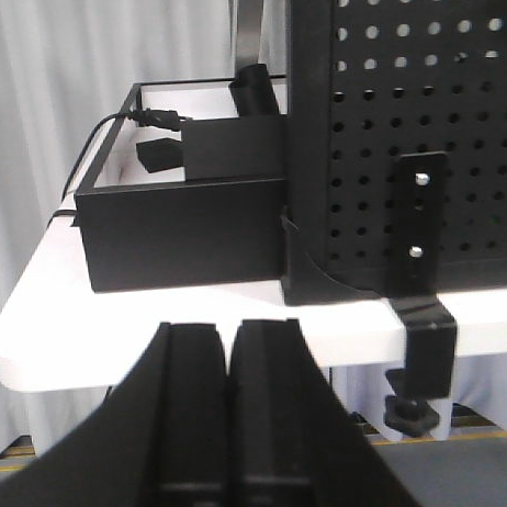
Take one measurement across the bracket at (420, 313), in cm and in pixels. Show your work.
Actual size ≈ 18.1 cm
Endpoints: (419, 436), (423, 153)
Size in the image = sqrt((423 - 419)^2 + (436 - 153)^2) = 283 px
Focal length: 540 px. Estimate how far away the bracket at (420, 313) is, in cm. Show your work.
Depth = focal length * actual size / size in the image = 540 * 18.1 / 283 = 34.5 cm
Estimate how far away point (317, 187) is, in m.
0.311
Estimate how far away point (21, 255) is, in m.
1.109
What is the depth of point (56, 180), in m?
1.043
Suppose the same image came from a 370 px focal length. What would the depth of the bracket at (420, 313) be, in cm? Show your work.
Depth = focal length * actual size / size in the image = 370 * 18.1 / 283 = 23.7 cm
